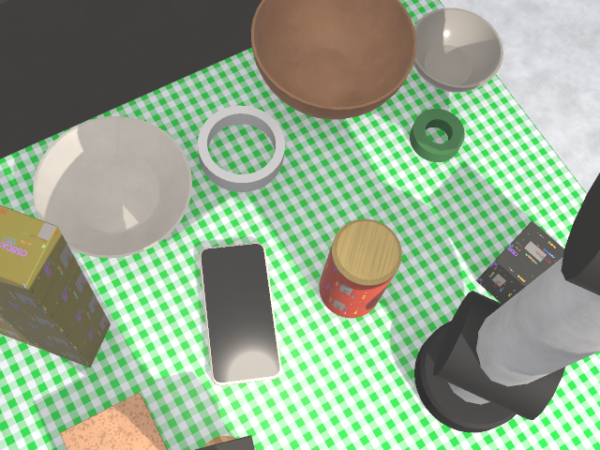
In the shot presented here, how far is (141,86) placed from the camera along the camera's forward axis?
1463mm

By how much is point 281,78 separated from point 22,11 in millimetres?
455

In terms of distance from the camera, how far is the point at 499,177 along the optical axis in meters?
0.909

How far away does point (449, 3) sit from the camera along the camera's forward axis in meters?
2.041

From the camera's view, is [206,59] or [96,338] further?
[206,59]

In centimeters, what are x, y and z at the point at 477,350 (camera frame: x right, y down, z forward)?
(15.3, 10.7, 67.5)

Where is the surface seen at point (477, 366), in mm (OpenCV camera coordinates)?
(154, 122, 680)

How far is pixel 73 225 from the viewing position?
0.834 m

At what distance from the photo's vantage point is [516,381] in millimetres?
655

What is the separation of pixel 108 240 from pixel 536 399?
0.455 metres

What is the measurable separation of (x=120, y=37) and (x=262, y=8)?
1.637 ft

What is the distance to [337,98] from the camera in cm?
92.6

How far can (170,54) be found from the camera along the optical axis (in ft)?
4.674

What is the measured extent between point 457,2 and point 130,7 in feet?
3.505

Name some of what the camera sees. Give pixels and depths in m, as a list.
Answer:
- bowl (334, 53): 0.949 m

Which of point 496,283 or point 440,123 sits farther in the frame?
point 440,123

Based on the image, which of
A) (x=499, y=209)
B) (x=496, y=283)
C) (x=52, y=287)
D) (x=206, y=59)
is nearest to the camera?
(x=52, y=287)

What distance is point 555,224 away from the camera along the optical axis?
0.892m
